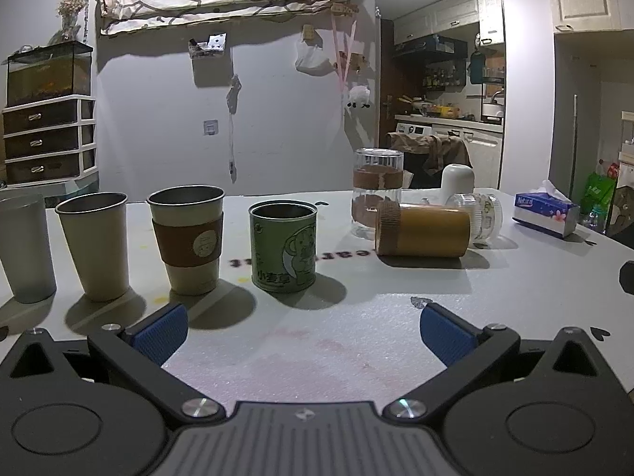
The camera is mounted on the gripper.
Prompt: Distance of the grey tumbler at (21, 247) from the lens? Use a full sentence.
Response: The grey tumbler at (21, 247) has a depth from the camera of 27 cm.

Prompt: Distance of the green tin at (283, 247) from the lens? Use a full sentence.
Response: The green tin at (283, 247) has a depth from the camera of 33 cm.

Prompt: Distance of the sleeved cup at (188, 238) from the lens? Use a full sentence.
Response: The sleeved cup at (188, 238) has a depth from the camera of 31 cm.

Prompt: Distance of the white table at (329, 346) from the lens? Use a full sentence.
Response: The white table at (329, 346) has a depth from the camera of 26 cm.

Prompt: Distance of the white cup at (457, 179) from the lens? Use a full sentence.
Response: The white cup at (457, 179) has a depth from the camera of 53 cm.

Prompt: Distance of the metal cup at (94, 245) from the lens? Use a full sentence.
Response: The metal cup at (94, 245) has a depth from the camera of 29 cm.

